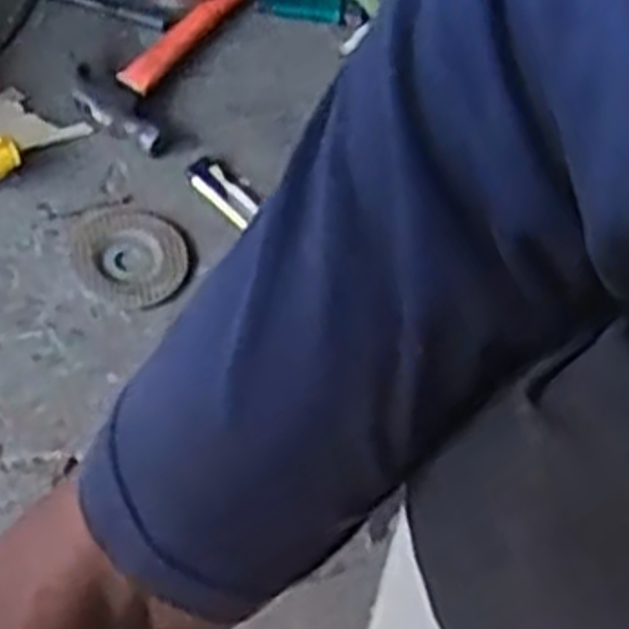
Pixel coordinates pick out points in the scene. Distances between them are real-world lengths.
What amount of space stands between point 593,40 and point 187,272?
52.0cm

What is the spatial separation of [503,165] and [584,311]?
0.049 metres

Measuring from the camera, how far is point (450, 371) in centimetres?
29.0

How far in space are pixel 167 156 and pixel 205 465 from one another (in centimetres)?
51.6

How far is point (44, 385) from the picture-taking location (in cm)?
68.2

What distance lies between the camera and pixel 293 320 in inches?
11.47

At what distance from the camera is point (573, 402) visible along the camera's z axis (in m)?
0.280

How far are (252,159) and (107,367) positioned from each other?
0.622 feet

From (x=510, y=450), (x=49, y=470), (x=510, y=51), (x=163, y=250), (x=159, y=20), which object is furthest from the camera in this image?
(x=159, y=20)

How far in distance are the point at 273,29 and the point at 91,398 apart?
35.2 cm

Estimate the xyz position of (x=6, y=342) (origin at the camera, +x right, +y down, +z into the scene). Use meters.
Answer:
(-0.184, 0.017, 0.694)

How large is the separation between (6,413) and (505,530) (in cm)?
44.9

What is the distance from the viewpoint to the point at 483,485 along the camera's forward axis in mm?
285

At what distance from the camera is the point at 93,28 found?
0.856 m

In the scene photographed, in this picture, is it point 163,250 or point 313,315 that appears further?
point 163,250

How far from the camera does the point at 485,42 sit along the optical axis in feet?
0.848

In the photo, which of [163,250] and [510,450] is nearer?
[510,450]

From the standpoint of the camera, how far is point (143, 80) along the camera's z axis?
822 millimetres

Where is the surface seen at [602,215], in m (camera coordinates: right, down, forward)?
(0.060, -0.021, 0.255)

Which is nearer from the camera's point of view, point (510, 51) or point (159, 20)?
point (510, 51)

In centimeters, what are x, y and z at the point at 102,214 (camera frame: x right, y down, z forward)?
(-13.9, -6.6, 76.5)

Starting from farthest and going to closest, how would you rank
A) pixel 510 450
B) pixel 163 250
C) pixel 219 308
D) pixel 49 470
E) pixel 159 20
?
pixel 159 20 → pixel 163 250 → pixel 49 470 → pixel 219 308 → pixel 510 450

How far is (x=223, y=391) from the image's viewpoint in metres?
0.304
